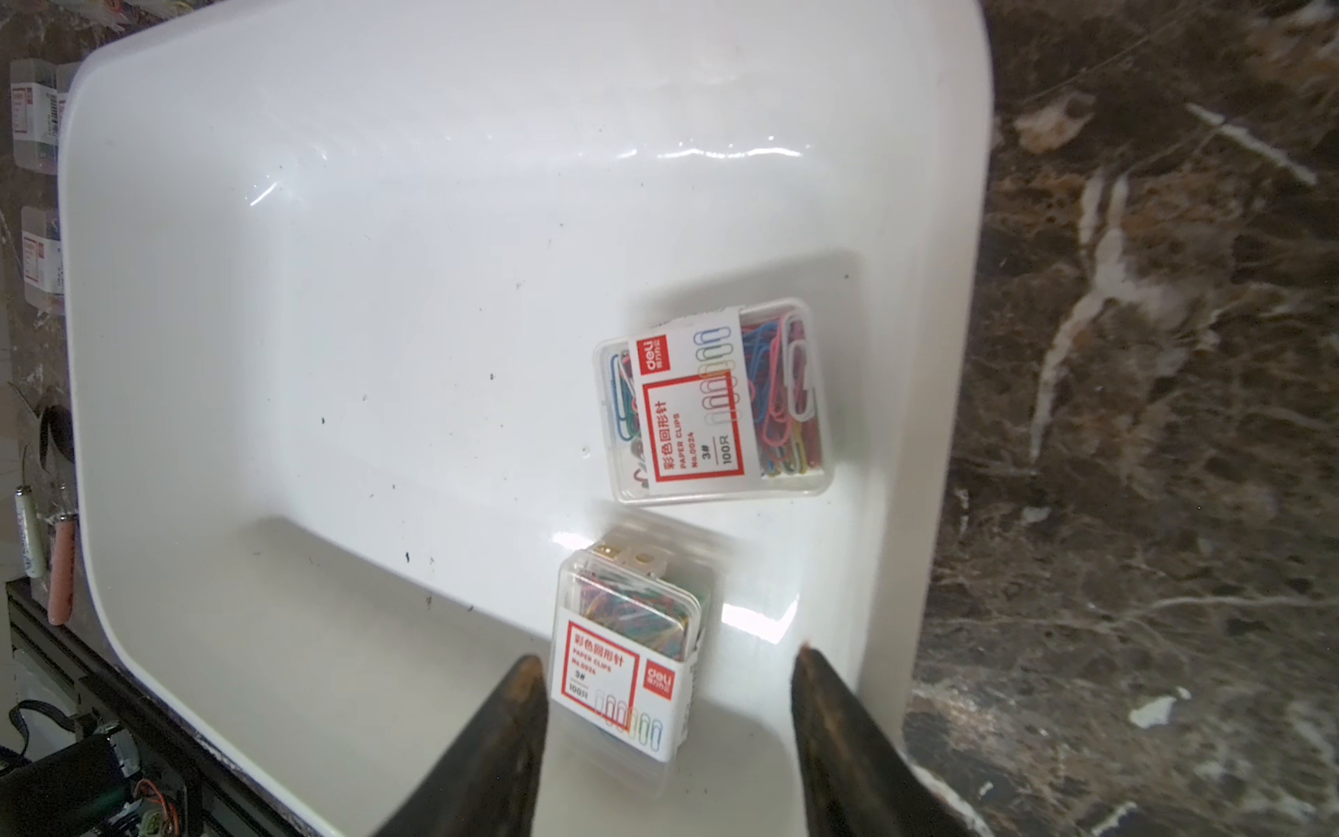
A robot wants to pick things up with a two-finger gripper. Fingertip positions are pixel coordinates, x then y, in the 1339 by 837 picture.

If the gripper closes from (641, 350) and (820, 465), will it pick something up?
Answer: No

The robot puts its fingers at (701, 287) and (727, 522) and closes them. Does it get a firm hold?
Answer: Yes

